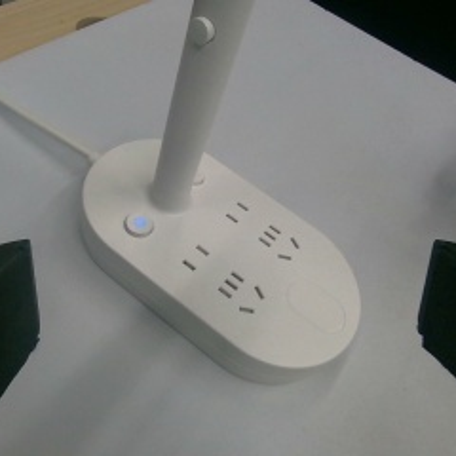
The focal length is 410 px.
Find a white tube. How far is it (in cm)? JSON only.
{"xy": [185, 151], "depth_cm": 20.3}
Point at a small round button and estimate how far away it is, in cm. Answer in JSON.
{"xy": [137, 223], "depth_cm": 22.8}
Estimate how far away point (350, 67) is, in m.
0.438
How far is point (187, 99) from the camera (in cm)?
18.0
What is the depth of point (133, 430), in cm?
20.0
